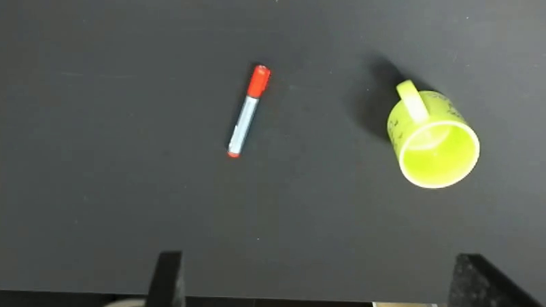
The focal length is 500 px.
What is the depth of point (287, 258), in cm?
81.4
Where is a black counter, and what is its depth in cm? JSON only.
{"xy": [61, 183], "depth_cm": 76.7}
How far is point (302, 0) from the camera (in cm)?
58.0
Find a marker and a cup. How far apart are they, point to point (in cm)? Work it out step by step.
Marker: at (249, 111), depth ≈ 65.4 cm
Cup: at (431, 141), depth ≈ 62.1 cm
Offset in the image plane ≈ 23.0 cm
Depth offset = 65.4 − 62.1 = 3.3 cm
Total distance = √(offset in the image plane² + depth offset²) = √(23.0² + 3.3²) = 23.2 cm
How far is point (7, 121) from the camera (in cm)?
71.3
